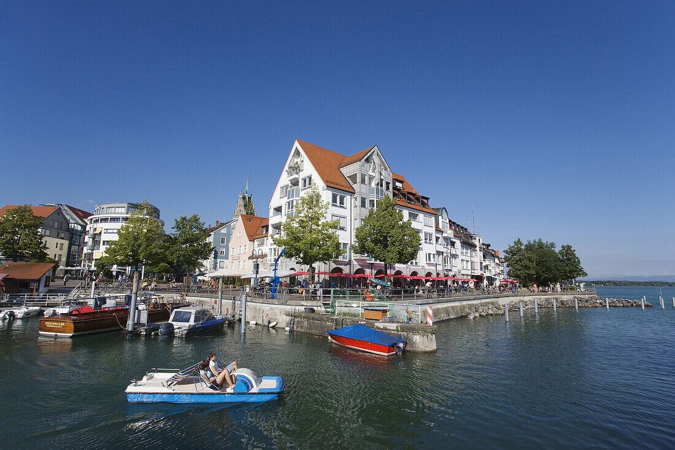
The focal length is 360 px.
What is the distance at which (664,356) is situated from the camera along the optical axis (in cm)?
2428

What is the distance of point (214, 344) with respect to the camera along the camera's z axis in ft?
85.3

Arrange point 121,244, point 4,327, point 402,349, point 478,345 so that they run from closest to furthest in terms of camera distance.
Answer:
point 402,349 → point 478,345 → point 4,327 → point 121,244

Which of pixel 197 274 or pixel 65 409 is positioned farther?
pixel 197 274

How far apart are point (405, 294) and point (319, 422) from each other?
2466cm

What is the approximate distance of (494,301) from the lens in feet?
176

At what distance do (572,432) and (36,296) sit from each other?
53.9 m

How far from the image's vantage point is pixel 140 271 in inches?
2314

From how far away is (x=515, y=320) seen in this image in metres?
45.7

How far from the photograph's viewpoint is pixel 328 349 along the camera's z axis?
23922 millimetres

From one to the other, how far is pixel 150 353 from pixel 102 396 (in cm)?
833

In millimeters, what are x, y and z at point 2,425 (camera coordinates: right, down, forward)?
(-11151, 6664, 11844)

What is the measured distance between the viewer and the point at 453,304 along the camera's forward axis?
43.3 metres

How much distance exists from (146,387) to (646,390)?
2247cm

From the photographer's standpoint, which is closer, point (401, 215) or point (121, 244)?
point (401, 215)

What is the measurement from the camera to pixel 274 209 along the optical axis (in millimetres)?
54438

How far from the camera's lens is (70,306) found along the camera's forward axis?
35.7 m

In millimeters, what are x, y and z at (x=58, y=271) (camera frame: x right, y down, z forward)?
(-60842, 10040, 77562)

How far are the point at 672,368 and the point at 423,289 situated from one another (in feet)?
76.2

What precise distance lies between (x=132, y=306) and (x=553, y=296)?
254 feet

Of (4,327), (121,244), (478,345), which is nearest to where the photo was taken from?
(478,345)

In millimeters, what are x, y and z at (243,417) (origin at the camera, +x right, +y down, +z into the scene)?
(-3424, 7049, 13008)
